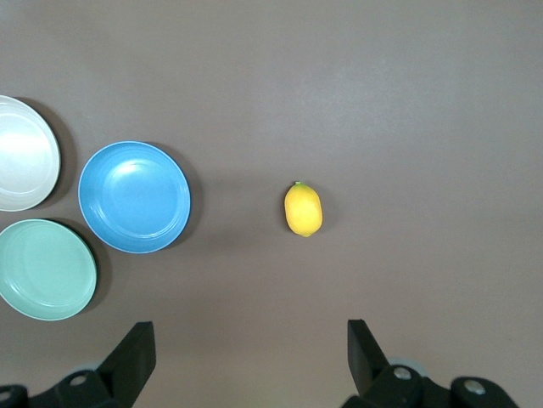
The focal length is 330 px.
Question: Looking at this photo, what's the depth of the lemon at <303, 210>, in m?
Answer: Roughly 0.527 m from the viewpoint.

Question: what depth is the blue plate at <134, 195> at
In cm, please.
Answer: Roughly 58.8 cm.

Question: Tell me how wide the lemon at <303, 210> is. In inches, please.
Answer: It's about 2.5 in across.

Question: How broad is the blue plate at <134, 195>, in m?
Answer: Looks like 0.200 m.

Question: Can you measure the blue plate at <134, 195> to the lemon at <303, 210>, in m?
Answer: Around 0.304 m.

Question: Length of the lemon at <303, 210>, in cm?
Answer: 8.9 cm.

